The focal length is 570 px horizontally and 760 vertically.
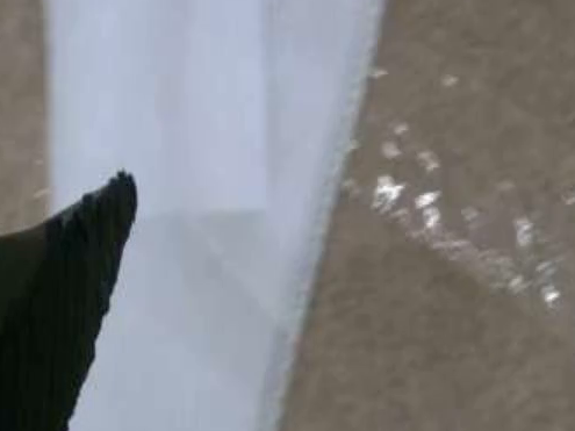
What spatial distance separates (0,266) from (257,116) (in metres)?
0.102

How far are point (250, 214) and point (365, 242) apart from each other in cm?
3.9

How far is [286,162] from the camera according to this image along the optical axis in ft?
0.595

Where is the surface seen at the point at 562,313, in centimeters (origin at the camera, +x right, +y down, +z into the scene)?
(8.8, 2.3, 17.6)

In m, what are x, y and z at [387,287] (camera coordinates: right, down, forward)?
(0.034, 0.018, 0.189)

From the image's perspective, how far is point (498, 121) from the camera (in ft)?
0.558

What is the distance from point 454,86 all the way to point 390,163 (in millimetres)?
27

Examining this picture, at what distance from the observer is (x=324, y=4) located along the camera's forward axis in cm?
16.9

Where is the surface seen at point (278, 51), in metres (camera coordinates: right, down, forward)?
(-0.003, -0.038, 0.175)

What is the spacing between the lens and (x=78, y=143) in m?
0.202

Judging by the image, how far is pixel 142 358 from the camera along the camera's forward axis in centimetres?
20.6

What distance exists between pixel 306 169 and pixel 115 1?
7.5cm

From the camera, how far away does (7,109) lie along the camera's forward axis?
214mm

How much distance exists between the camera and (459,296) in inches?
7.23

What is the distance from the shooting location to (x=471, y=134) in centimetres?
17.3

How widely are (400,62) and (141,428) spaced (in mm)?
135

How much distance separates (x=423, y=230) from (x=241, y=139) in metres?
0.063

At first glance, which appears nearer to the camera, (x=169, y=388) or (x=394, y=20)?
(x=394, y=20)

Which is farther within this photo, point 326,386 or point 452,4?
point 326,386

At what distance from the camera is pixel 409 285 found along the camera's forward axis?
187 mm
